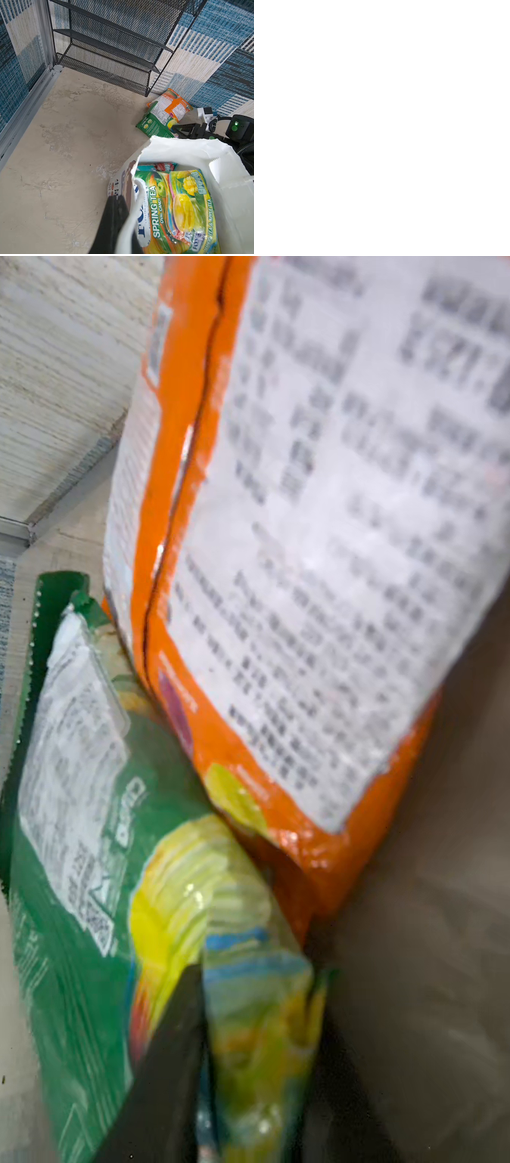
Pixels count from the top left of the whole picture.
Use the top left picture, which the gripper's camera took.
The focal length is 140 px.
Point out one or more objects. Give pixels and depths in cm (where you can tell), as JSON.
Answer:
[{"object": "paper bag", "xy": [239, 197]}, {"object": "green packet", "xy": [153, 128], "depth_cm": 51.5}, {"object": "yellow-green packet", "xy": [175, 211], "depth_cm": 25.1}]

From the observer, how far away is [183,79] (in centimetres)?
60.1

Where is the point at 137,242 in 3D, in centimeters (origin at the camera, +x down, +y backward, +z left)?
(4.8, -6.5, -0.5)

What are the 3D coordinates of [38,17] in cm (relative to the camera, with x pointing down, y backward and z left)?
(-34.0, -43.9, 29.5)

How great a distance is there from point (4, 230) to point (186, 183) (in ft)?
1.289

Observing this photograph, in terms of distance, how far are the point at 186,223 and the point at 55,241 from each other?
0.282 meters

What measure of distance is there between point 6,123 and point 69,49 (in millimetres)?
321

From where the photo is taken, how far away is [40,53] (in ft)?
1.695

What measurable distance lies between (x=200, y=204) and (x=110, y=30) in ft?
1.701

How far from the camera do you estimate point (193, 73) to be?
1.885 ft

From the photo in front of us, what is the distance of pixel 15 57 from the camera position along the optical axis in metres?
0.397

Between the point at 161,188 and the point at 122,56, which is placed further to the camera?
the point at 122,56

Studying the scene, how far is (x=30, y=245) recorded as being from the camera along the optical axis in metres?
0.297

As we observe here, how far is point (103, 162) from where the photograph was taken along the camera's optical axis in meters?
0.428

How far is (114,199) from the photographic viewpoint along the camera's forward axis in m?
0.088

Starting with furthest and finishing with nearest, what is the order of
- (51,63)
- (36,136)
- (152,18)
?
(51,63) > (152,18) > (36,136)

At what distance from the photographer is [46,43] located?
1.686 ft

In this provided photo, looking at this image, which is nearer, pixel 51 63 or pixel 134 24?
pixel 134 24
